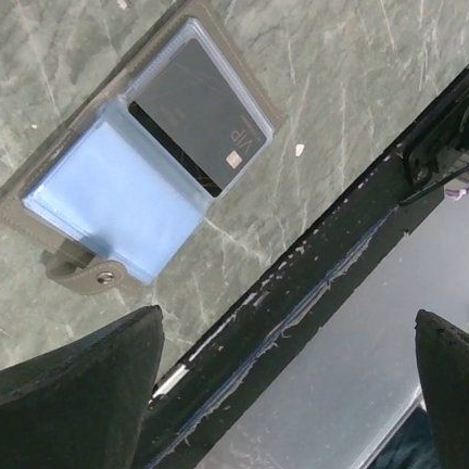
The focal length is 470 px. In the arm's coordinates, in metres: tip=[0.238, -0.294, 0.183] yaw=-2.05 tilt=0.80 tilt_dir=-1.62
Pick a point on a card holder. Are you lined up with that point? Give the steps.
Card holder: pixel (110, 194)
Spot straight below the gripper: (91, 173)
Offset right in the image ≈ 0.007 m
Offset up in the image ≈ -0.014 m
Image right, in the arm's axes = (cos(yaw), sin(yaw)) = (cos(-2.05), sin(-2.05)) = (-0.461, -0.887)
Image up, in the arm's axes = (-sin(yaw), cos(yaw)) = (0.887, -0.461)
Move = offset right * image right + offset up * image up = 0.007 * (-0.461, -0.887) + (-0.014) * (0.887, -0.461) = (-0.016, 0.000) m
New position = tip + move = (0.238, -0.294) + (-0.016, 0.000) = (0.222, -0.294) m
Length of the move = sqrt((-0.016)^2 + 0.000^2) = 0.016 m
Lined up (within 0.02 m)? 0.016 < 0.02, so yes
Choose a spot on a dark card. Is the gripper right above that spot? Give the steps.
Dark card: pixel (187, 108)
Spot straight below the gripper: (91, 173)
Offset right in the image ≈ 0.060 m
Offset up in the image ≈ 0.023 m
Image right, in the arm's axes = (cos(yaw), sin(yaw)) = (cos(-2.05), sin(-2.05)) = (-0.461, -0.887)
Image up, in the arm's axes = (-sin(yaw), cos(yaw)) = (0.887, -0.461)
Move = offset right * image right + offset up * image up = 0.060 * (-0.461, -0.887) + 0.023 * (0.887, -0.461) = (-0.007, -0.064) m
New position = tip + move = (0.238, -0.294) + (-0.007, -0.064) = (0.231, -0.358) m
Length of the move = sqrt((-0.007)^2 + (-0.064)^2) = 0.064 m
Lined up (within 0.02 m)? 0.064 >= 0.02, so no
